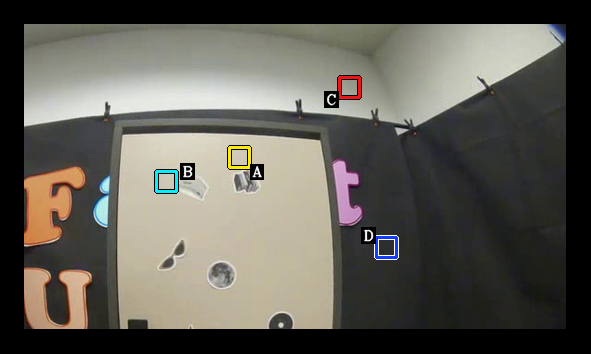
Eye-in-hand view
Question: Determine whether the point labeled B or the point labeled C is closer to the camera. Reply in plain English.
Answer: Depth-wise, of the point labeled B and the point labeled C, the nearer is the point labeled B.

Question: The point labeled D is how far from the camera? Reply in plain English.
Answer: The point labeled D lies at roughly 114.3 cm from the camera.

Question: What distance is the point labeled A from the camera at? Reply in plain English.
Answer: As far as I can tell, the point labeled A is 47.2 cm from the camera.

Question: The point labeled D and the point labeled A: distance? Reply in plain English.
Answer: distance from the point labeled D to the point labeled A is roughly 87.7 cm

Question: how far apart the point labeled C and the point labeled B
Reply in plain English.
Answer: Straight-line distance, the point labeled C to the point labeled B: 163.1 cm.

